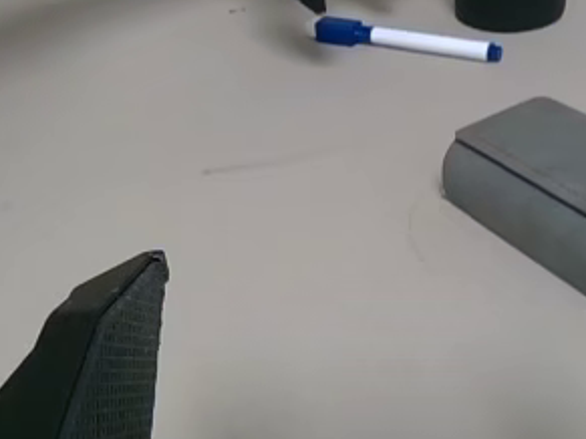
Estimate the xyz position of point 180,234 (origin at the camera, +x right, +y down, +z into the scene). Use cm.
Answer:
(-4.3, 0.6, 30.7)

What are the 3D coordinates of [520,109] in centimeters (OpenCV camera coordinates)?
(8.7, -4.2, 29.7)

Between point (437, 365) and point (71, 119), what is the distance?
9.67 inches

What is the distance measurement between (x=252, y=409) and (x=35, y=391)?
0.141m

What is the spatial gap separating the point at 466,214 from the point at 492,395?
9.1 centimetres

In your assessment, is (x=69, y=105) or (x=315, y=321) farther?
(x=69, y=105)

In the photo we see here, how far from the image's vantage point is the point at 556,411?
8.38 inches

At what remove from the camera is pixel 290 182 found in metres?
0.329

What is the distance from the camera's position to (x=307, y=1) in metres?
0.379

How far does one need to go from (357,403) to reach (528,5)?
0.278m

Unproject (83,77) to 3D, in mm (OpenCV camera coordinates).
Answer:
(-115, -78, 443)

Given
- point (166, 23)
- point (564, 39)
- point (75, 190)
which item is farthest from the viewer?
point (166, 23)

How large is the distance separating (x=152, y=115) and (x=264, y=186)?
9.6 centimetres

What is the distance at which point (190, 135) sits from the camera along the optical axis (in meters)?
0.374

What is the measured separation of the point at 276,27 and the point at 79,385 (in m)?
0.404

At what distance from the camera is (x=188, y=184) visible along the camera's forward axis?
339 mm

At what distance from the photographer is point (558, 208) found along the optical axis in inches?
9.88

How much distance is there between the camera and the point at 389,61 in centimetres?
41.8

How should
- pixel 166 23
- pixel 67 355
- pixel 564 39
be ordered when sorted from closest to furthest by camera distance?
pixel 67 355, pixel 564 39, pixel 166 23

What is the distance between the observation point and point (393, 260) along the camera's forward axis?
0.910 ft

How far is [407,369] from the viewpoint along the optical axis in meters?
0.234

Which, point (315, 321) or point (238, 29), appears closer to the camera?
point (315, 321)

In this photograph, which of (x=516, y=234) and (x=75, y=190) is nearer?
(x=516, y=234)
